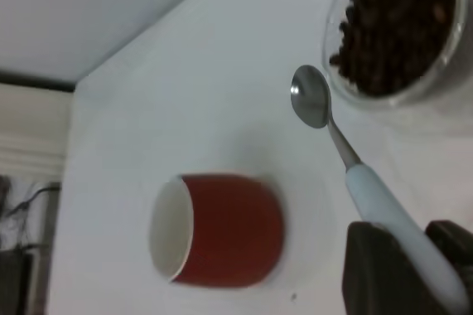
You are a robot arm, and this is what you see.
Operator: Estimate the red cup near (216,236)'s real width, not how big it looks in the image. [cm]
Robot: My estimate is 10.9 cm.
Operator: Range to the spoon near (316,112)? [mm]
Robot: Close to 205 mm.
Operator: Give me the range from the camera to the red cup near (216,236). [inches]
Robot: Approximately 14.5 in.
